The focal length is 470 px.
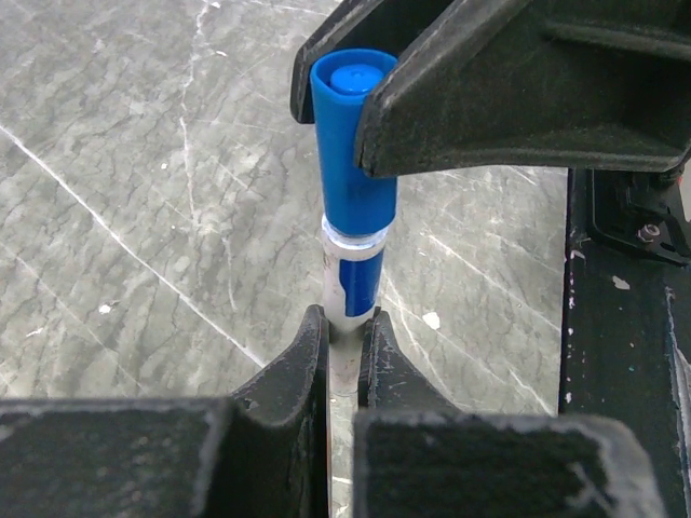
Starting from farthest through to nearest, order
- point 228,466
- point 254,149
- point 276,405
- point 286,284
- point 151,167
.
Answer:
1. point 254,149
2. point 151,167
3. point 286,284
4. point 276,405
5. point 228,466

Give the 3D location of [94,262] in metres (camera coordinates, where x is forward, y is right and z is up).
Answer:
(0.239, -0.125, -0.002)

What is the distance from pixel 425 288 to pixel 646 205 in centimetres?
17.5

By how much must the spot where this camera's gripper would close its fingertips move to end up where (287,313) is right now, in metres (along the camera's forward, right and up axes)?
(0.087, -0.032, -0.009)

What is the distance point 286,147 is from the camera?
1.016ft

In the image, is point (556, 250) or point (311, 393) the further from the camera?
point (556, 250)

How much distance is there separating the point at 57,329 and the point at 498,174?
0.277m

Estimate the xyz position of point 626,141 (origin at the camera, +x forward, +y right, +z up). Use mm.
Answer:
(97, 61, 26)

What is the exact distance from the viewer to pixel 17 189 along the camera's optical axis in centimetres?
26.0

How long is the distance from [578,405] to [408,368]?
17.7 cm

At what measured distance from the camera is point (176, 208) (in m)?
0.267

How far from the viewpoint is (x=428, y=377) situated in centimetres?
22.6

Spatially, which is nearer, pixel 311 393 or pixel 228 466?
pixel 228 466

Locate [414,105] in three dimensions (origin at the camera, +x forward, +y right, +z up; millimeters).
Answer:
(68, 10, 23)

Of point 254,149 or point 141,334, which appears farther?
point 254,149

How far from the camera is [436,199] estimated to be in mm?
301

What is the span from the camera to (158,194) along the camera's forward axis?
271 mm

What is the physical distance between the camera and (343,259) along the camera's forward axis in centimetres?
10.4

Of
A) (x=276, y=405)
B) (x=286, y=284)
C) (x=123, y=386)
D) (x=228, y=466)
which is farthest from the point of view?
(x=286, y=284)

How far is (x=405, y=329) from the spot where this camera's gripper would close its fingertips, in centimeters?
9.7

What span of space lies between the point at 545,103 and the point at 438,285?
0.593 ft

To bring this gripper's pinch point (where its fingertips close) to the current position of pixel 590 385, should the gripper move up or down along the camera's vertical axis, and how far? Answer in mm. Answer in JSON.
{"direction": "down", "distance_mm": 48}

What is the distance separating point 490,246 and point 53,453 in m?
0.274

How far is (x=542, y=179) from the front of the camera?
0.329 m

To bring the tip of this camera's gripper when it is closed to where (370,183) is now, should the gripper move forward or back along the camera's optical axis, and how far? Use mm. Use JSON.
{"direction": "back", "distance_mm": 66}

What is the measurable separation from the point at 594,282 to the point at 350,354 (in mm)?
231

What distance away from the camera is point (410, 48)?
70mm
